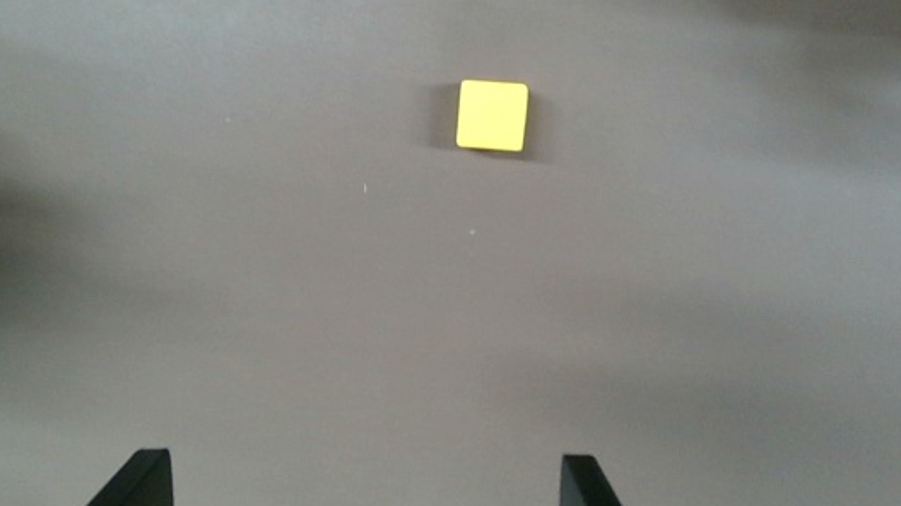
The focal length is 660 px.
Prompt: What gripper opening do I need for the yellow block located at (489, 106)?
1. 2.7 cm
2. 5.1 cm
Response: 2

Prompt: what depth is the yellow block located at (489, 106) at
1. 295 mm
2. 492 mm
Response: 2

